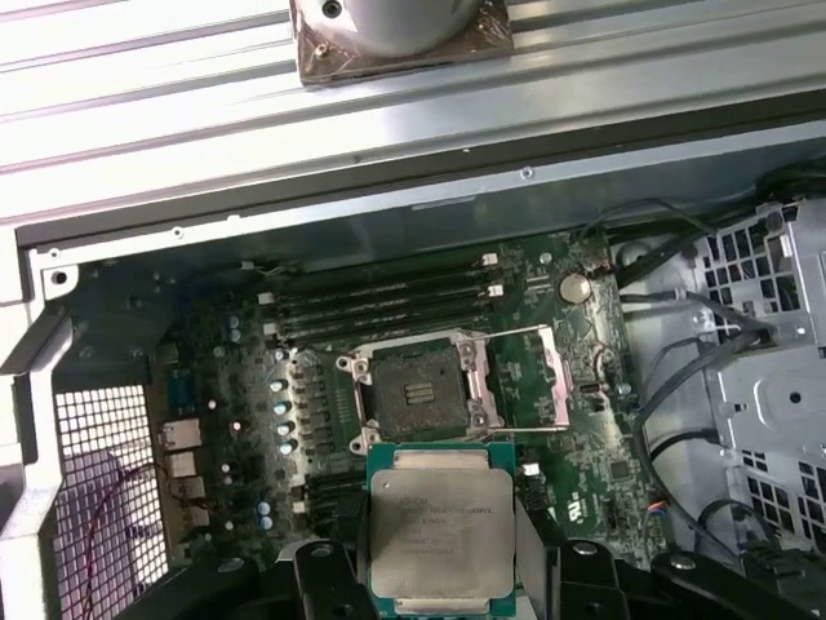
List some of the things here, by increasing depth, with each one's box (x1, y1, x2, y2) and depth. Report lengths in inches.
1. black cable: [81, 461, 186, 620]; 9.1 in
2. black cable: [755, 156, 826, 202]; 10.8 in
3. black cable: [620, 291, 773, 331]; 11.9 in
4. black cable: [693, 499, 781, 553]; 12.6 in
5. black cable: [577, 198, 715, 239]; 12.9 in
6. black cable: [605, 194, 758, 244]; 13.0 in
7. black cable: [650, 429, 720, 461]; 13.3 in
8. green computer motherboard: [156, 232, 653, 564]; 13.5 in
9. black cable: [617, 200, 755, 289]; 13.8 in

